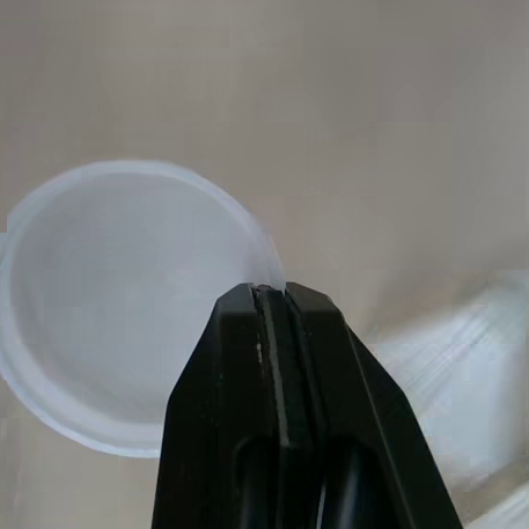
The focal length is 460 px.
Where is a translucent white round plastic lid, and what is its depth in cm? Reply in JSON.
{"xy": [96, 310], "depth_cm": 11.1}
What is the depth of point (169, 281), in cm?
11.2
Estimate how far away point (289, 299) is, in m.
0.079
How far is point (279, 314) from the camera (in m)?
0.076
